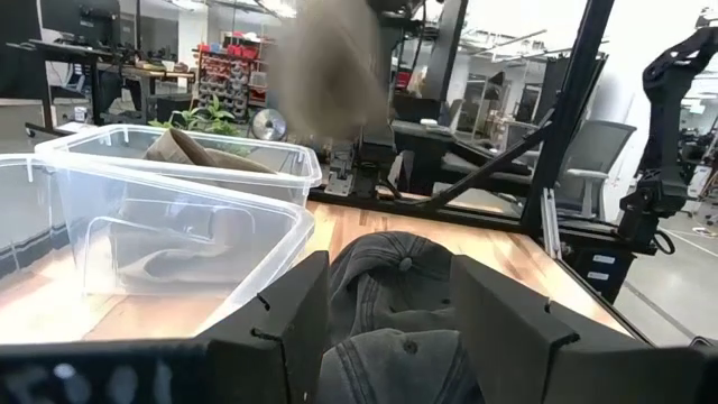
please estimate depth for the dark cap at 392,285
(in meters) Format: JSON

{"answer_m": 0.379}

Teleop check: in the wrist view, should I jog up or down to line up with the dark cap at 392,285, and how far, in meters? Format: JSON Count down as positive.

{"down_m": 0.152}

